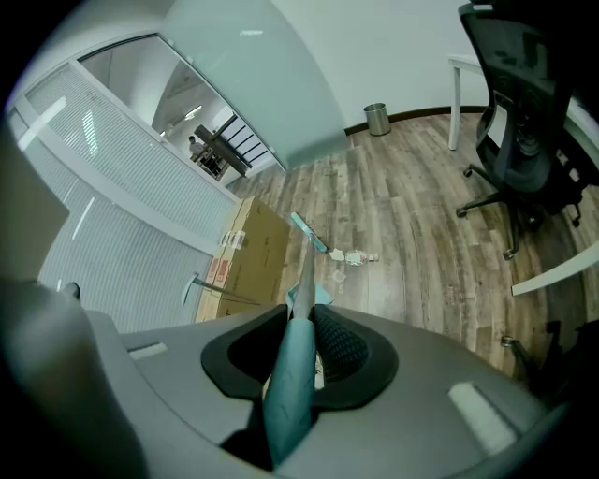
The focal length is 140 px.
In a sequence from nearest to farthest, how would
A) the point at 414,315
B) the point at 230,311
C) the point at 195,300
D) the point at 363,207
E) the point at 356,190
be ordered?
the point at 414,315
the point at 230,311
the point at 195,300
the point at 363,207
the point at 356,190

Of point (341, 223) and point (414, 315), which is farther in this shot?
point (341, 223)

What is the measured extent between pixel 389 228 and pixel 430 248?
0.269 m

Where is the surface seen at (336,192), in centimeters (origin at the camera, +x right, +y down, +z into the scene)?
(29.2, -38.2, 116.5)

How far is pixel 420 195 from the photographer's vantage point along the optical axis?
0.764 meters

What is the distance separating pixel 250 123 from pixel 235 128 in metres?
0.719

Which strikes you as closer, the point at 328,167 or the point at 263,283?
the point at 263,283

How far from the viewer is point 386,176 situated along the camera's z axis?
0.971 meters

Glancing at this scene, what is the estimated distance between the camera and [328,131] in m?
1.243

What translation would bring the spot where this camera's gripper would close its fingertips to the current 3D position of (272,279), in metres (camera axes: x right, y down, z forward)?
(-0.206, 0.255, 0.867)

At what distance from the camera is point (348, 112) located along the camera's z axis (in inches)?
48.76

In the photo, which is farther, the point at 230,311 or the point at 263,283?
the point at 263,283

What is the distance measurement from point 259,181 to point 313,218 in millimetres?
1434

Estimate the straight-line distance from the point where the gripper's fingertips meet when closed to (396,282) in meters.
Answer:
0.769

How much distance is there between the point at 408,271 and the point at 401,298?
14.9 cm

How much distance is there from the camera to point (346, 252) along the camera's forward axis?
880 millimetres

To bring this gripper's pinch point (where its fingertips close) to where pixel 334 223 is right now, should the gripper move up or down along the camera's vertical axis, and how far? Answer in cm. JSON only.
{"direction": "up", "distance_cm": 15.3}

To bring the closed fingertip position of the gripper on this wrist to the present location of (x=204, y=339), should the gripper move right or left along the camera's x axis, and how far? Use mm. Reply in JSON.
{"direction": "left", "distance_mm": 39}

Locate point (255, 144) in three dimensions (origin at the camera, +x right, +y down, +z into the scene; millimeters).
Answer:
(-761, -1473, 1956)

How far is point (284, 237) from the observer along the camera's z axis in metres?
1.160

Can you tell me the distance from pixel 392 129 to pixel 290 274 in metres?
1.822

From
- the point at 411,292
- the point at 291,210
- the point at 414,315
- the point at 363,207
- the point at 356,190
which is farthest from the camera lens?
the point at 291,210

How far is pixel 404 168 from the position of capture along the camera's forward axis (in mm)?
906

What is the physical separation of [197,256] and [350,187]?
4.108 feet

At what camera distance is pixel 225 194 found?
995 millimetres

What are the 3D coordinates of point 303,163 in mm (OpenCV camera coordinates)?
(14, -931, 1669)

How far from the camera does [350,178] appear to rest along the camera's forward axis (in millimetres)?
1154
